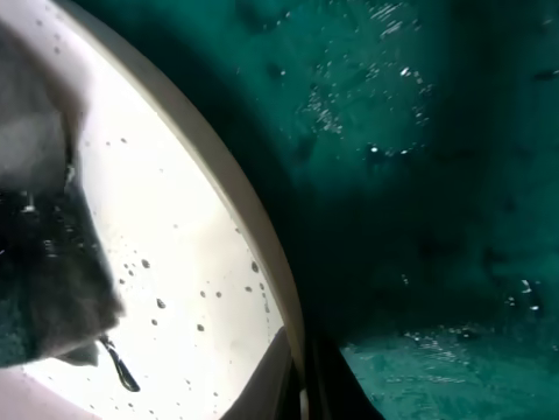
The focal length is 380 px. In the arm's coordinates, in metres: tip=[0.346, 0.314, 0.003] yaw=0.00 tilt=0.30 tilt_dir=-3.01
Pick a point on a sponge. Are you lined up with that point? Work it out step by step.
Sponge: pixel (4, 235)
Spot straight below the gripper: (306, 336)
Gap right in the image ≈ -0.083 m
Gap up in the image ≈ 0.022 m
Image right, in the arm's axes = (cos(yaw), sin(yaw)) = (cos(0.00), sin(0.00)) = (1.000, 0.000)
Image up, in the arm's axes = (-sin(yaw), cos(yaw)) = (0.000, 1.000)
Move = gap right × image right + gap up × image up = -0.083 × (1.000, 0.000) + 0.022 × (0.000, 1.000) = (-0.083, 0.022) m
Goal = tip + move = (0.346, 0.314) + (-0.083, 0.022) = (0.263, 0.336) m
Distance to move = √((-0.083)² + 0.022²) = 0.086 m
Lined up (within 0.02 m)? 0.086 ≥ 0.02, so no
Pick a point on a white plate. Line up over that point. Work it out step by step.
White plate: pixel (168, 235)
Spot straight below the gripper: (306, 336)
Gap right in the image ≈ -0.037 m
Gap up in the image ≈ 0.024 m
Image right, in the arm's axes = (cos(yaw), sin(yaw)) = (cos(0.00), sin(0.00)) = (1.000, 0.000)
Image up, in the arm's axes = (-sin(yaw), cos(yaw)) = (0.000, 1.000)
Move = gap right × image right + gap up × image up = -0.037 × (1.000, 0.000) + 0.024 × (0.000, 1.000) = (-0.037, 0.024) m
Goal = tip + move = (0.346, 0.314) + (-0.037, 0.024) = (0.309, 0.338) m
Distance to move = √((-0.037)² + 0.024²) = 0.044 m
Already lined up (within 0.02 m)? 0.044 ≥ 0.02, so no
